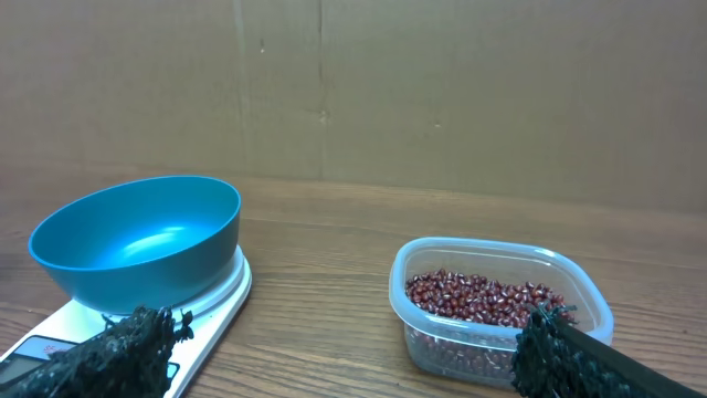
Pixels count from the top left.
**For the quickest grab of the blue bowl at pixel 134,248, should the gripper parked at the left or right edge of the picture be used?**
Left

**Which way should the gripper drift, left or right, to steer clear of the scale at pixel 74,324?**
Right

